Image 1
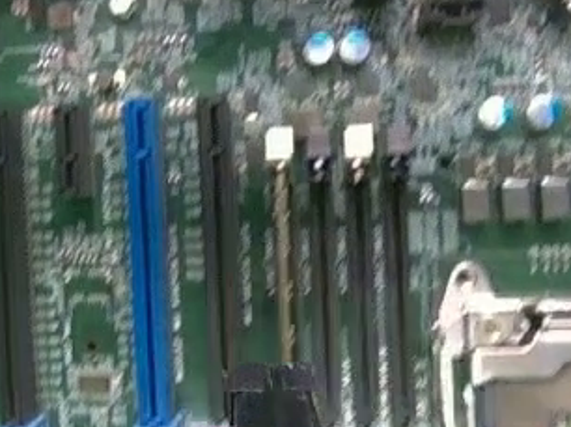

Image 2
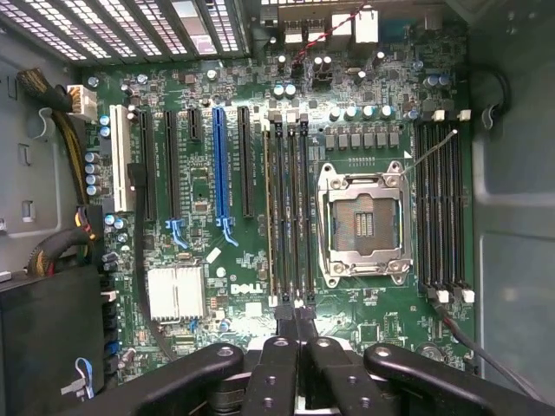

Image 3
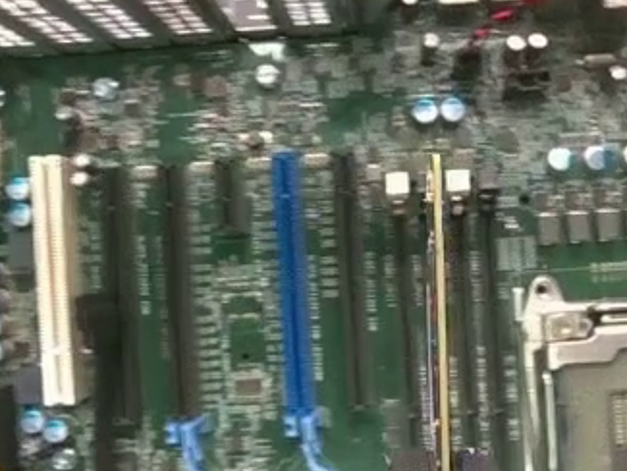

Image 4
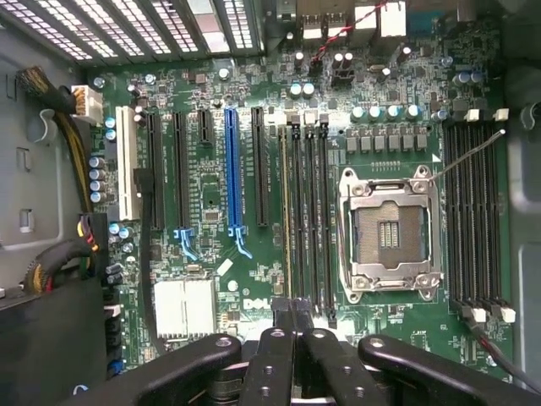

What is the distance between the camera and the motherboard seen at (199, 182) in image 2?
28.7 centimetres

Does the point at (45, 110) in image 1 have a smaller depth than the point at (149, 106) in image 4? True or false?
true

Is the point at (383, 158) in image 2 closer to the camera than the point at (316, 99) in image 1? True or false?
false

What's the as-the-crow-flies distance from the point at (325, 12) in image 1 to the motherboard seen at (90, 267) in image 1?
10.0 centimetres

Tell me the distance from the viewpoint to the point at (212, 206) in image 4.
26.1 centimetres

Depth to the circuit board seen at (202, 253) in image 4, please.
26.2 centimetres

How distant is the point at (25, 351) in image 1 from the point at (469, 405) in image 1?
12.7 centimetres

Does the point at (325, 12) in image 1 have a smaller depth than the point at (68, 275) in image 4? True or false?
true

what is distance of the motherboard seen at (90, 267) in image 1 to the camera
21.3 centimetres

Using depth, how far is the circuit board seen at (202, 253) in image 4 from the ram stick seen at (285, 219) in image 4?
7.0 centimetres

